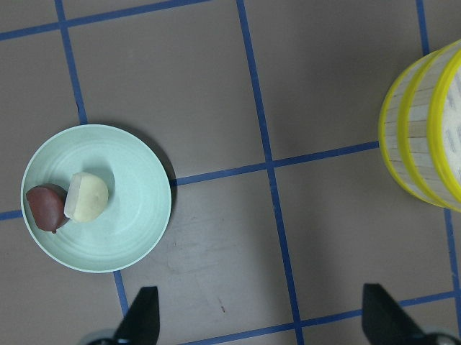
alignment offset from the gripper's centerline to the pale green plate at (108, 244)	Left by 18.9 cm; down by 7.6 cm
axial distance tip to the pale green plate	30.8 cm
